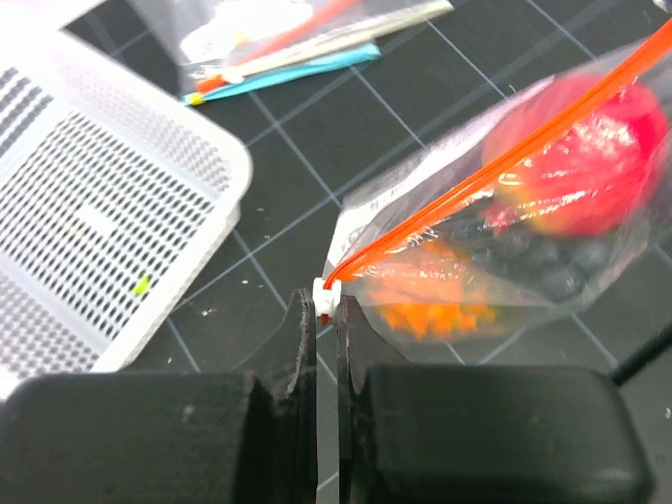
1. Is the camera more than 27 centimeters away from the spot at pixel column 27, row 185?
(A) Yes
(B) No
A
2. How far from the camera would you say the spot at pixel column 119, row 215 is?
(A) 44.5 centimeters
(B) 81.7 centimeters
A
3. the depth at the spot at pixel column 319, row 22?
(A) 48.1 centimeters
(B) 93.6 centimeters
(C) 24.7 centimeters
A
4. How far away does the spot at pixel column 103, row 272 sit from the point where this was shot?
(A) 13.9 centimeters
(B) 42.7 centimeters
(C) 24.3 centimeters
B
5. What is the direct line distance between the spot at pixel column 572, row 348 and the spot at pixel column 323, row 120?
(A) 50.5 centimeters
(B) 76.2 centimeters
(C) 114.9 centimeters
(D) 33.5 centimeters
D
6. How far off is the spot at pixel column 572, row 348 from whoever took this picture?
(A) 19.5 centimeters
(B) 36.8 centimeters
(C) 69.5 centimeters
B
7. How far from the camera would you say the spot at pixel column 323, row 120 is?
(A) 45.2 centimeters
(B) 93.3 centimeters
A
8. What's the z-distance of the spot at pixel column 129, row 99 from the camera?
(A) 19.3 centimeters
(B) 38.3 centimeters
B
